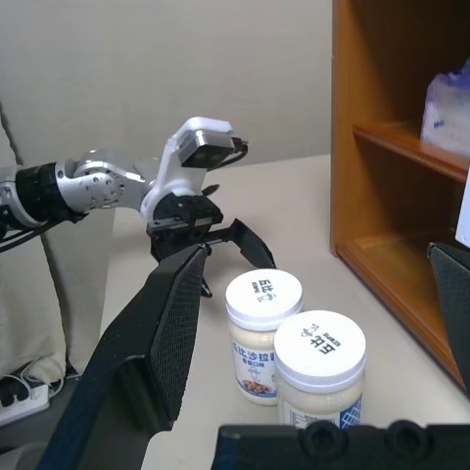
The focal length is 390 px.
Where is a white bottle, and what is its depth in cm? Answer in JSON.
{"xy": [262, 296], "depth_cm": 26.8}
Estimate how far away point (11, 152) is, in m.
0.91
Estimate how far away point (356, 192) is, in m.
0.43
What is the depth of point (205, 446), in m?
0.28
